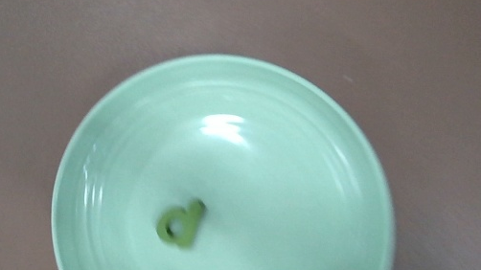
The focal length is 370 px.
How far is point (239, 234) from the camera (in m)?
0.23
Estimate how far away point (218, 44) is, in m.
0.23
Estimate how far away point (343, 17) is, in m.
0.22
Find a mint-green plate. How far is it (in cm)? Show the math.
Pixel: (309, 183)
Opposite edges: (52, 226), (394, 226)
Apparent size = 394 - 52 = 342 px
True size ≈ 19.7 cm
Depth = focal length * true size / apparent size = 370 * 19.7 / 342 = 21.3 cm
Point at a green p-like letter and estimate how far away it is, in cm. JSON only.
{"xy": [179, 223], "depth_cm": 23.5}
